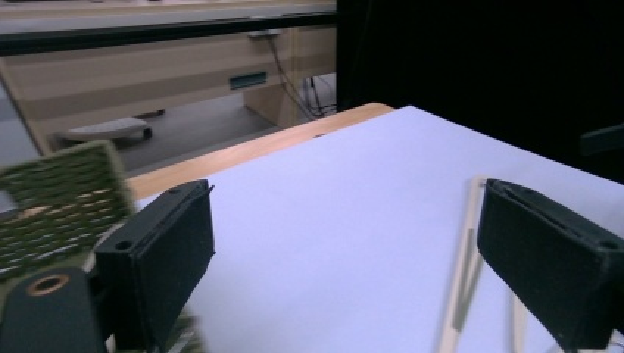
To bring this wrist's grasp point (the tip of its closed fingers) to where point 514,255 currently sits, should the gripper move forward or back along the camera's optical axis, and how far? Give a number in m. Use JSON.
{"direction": "back", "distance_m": 0.031}

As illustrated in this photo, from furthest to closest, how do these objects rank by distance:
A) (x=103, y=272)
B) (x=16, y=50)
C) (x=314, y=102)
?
(x=314, y=102), (x=16, y=50), (x=103, y=272)

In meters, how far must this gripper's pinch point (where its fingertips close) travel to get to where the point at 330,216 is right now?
0.311

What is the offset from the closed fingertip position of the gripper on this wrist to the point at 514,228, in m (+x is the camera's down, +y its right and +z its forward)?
(0.006, 0.042, -0.032)

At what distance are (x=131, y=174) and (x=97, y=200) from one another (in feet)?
4.518

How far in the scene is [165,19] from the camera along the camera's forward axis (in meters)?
1.227

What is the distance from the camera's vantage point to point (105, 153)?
327mm

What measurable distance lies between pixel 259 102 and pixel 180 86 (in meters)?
0.715

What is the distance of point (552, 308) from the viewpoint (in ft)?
0.234

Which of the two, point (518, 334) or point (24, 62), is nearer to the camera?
point (518, 334)

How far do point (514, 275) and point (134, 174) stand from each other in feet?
5.717

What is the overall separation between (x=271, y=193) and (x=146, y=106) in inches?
46.47

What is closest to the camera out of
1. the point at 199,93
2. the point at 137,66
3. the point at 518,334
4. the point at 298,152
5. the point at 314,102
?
the point at 518,334

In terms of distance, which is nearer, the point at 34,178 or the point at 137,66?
the point at 34,178

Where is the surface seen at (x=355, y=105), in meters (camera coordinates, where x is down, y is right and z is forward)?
(-0.354, 0.213, 1.582)

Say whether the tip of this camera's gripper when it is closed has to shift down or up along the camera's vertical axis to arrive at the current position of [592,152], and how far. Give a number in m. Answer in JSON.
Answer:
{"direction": "up", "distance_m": 0.036}

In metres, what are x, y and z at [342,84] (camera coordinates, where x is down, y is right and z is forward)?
(-0.455, 0.147, 1.579)

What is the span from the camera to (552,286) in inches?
2.79

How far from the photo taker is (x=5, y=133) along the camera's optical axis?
1.094 metres

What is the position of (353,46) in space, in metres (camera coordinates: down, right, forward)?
(-0.586, 0.187, 1.432)

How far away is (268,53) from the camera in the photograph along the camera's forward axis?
1.606 m

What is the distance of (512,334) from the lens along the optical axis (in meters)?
0.293

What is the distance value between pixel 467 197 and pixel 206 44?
4.336 ft

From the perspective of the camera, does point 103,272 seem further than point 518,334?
No

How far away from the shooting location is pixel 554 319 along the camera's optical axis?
71mm

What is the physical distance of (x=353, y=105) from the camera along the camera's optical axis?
158.7 cm
